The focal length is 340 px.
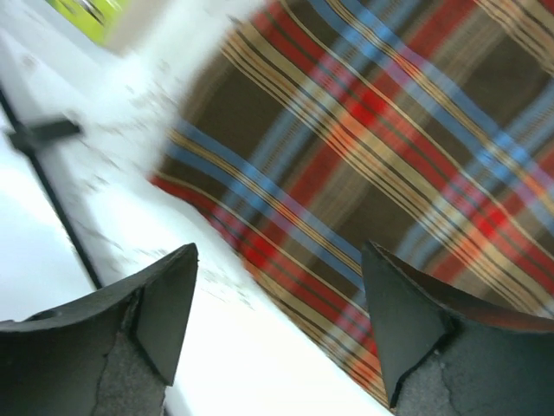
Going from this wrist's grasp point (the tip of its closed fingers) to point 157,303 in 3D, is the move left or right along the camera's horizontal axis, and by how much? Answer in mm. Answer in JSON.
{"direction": "left", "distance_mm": 36}

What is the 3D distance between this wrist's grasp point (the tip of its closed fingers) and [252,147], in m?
0.086

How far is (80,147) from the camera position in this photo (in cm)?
21.5

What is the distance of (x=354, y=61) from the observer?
20.4 cm

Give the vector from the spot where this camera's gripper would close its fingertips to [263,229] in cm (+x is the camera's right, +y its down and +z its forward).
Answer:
(-1.0, -0.5, 7.3)

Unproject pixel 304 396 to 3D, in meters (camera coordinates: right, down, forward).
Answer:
(0.017, 0.139, 0.250)

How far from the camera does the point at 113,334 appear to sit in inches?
2.98

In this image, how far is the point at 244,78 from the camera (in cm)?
19.9

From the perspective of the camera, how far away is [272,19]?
19.0cm

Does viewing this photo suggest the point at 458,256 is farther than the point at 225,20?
Yes

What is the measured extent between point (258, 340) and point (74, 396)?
188mm

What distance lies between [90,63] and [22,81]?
44mm

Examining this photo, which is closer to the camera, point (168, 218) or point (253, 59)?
point (253, 59)

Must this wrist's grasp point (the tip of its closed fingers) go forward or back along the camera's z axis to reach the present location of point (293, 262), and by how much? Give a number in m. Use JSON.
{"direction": "forward", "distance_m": 0.077}

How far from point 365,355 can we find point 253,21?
0.227 m

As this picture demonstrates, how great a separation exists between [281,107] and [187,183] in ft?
0.240

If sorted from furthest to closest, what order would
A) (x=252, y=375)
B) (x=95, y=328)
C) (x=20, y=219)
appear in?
(x=252, y=375) → (x=20, y=219) → (x=95, y=328)

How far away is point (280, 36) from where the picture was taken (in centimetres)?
19.6

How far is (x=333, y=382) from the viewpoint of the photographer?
0.248 meters

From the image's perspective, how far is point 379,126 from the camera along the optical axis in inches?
8.31

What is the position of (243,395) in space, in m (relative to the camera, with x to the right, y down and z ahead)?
(-0.028, 0.138, 0.250)

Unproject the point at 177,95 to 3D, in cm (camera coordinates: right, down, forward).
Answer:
(-6.5, -7.0, 21.0)

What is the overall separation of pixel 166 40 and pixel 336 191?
0.139m

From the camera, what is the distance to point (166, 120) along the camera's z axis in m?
0.213

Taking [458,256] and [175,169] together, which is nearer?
[175,169]

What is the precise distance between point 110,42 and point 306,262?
0.167 meters

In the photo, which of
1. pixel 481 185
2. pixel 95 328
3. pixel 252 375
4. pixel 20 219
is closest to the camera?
pixel 95 328
